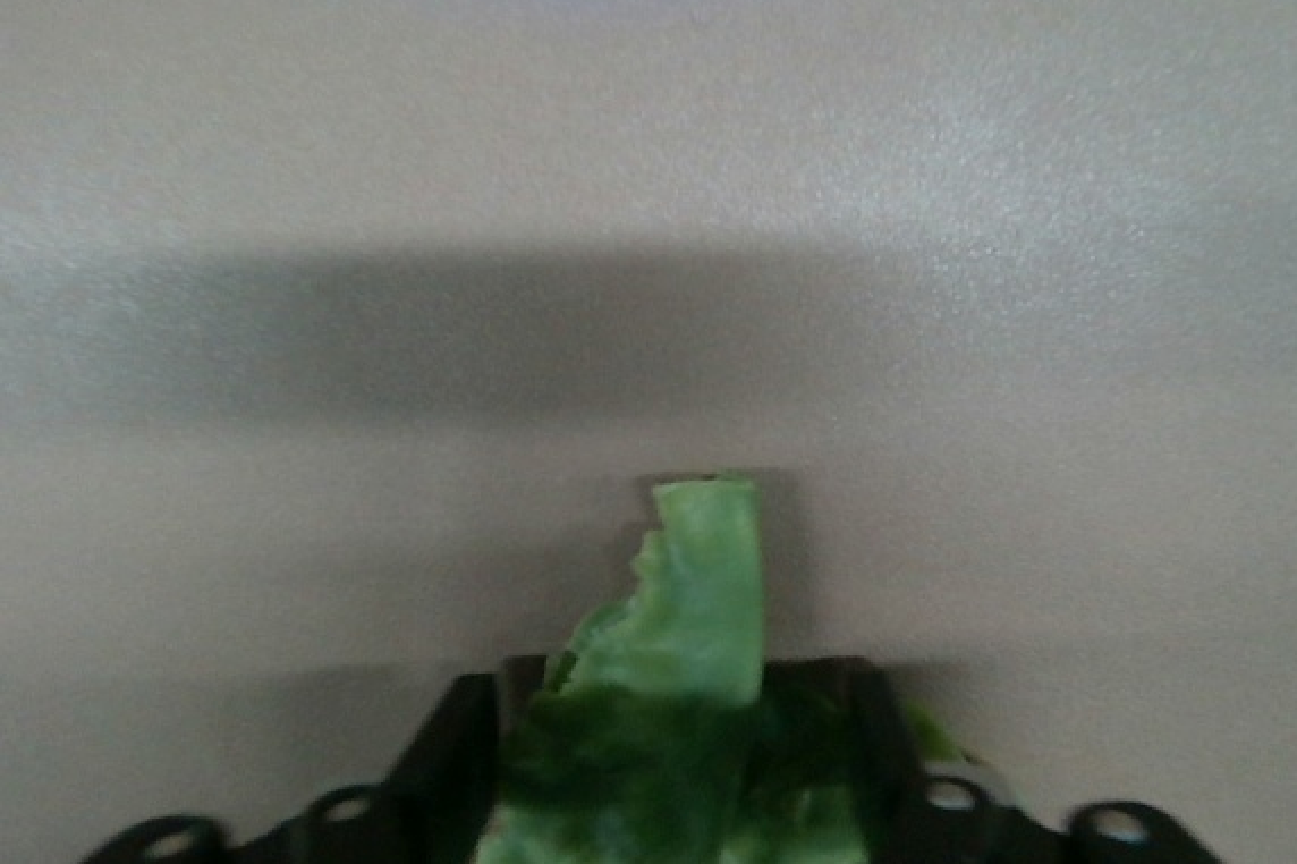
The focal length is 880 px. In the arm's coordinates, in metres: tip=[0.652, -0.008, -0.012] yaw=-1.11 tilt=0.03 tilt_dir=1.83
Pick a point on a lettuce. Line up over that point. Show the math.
Lettuce: at (658, 772)
Going straight down, the gripper lands at: (673, 706)
Error right in the image: about 0.001 m
Error up in the image: about 0.006 m (measured parallel to the ground, though from here the point appears below the landing spot)
Image right, in the arm's axes = (cos(yaw), sin(yaw)) = (cos(-1.11), sin(-1.11)) = (0.445, -0.896)
Image up, in the arm's axes = (-sin(yaw), cos(yaw)) = (0.896, 0.445)
Move = error right * image right + error up * image up = 0.001 * (0.445, -0.896) + 0.006 * (0.896, 0.445) = (0.006, 0.002) m
New position = tip + move = (0.652, -0.008) + (0.006, 0.002) = (0.658, -0.006) m
Length of the move = sqrt(0.006^2 + 0.002^2) = 0.006 m
Lined up already (within 0.02 m)? 0.006 < 0.02, so yes
